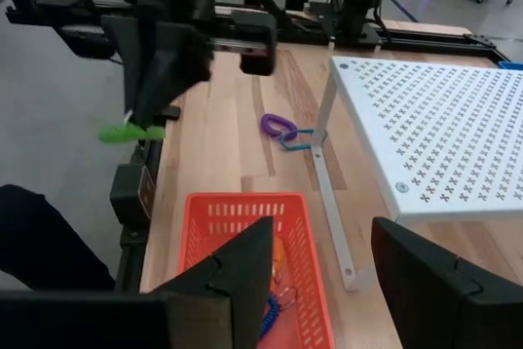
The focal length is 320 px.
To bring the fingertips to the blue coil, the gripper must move 2.9 centimetres to the left, 15.6 centimetres down and 12.1 centimetres forward.
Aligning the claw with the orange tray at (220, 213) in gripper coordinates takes 8.2 centimetres to the left and 8.9 centimetres down.
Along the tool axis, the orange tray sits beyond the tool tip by 18.4 centimetres.
